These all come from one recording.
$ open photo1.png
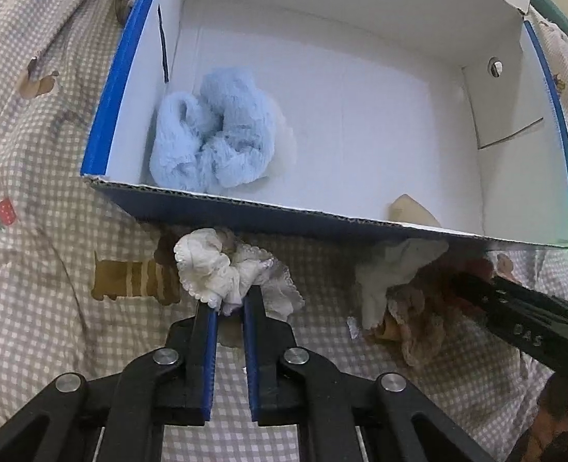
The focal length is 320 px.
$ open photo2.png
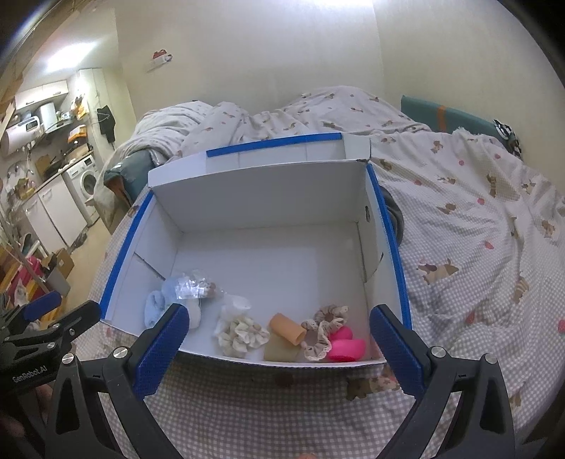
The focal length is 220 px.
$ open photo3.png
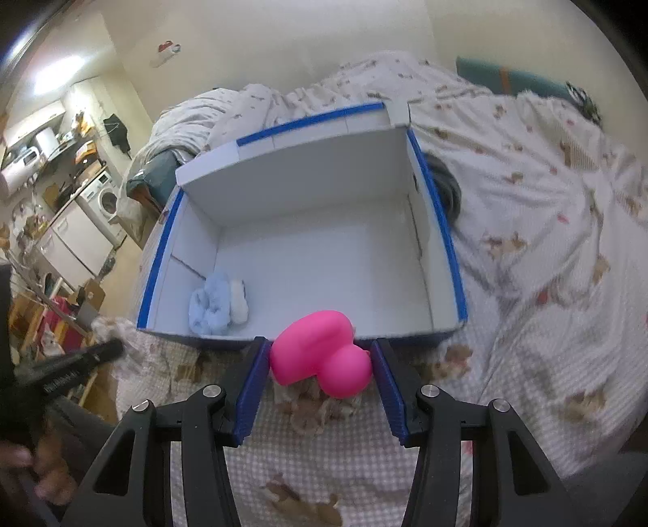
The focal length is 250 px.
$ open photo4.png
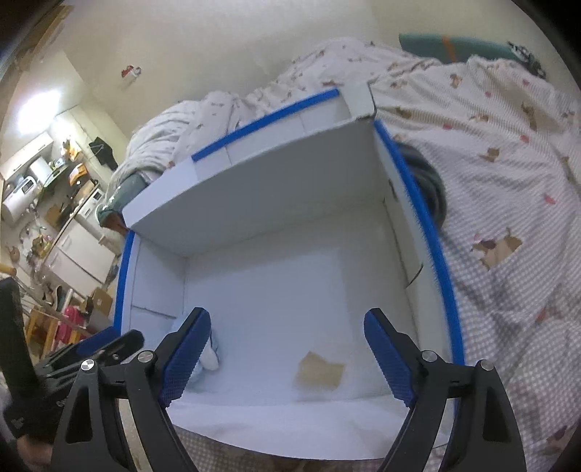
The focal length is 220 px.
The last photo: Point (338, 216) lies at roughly 11 inches from the camera.
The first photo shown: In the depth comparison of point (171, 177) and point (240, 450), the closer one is point (240, 450).
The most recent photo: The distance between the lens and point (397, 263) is 9 inches.
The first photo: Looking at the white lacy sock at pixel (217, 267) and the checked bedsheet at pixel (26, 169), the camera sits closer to the white lacy sock.
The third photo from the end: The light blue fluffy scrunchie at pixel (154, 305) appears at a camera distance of 11 inches.
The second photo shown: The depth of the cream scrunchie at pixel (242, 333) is 10 inches.
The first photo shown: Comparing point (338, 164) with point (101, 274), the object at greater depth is point (338, 164).
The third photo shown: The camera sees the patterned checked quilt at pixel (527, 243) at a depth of 10 inches.
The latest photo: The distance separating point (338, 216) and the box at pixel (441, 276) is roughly 7 inches.
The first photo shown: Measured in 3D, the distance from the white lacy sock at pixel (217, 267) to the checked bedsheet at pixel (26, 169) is 7 inches.
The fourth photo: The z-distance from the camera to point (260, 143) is 15 inches.
